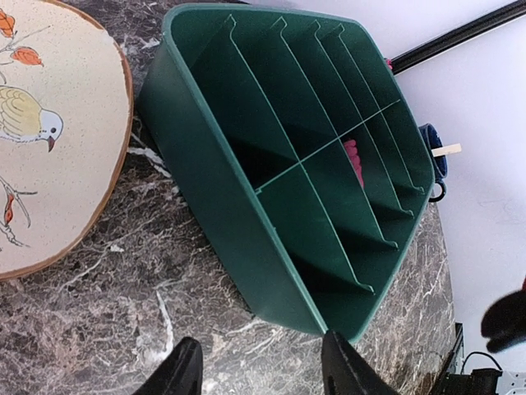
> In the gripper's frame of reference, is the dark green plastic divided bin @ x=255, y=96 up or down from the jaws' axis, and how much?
7 cm up.
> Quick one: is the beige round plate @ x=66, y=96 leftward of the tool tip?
Yes
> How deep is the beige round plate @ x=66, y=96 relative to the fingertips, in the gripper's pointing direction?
Approx. 10 cm.
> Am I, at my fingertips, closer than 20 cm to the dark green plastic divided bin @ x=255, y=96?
Yes
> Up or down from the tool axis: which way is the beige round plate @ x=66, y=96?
Up.
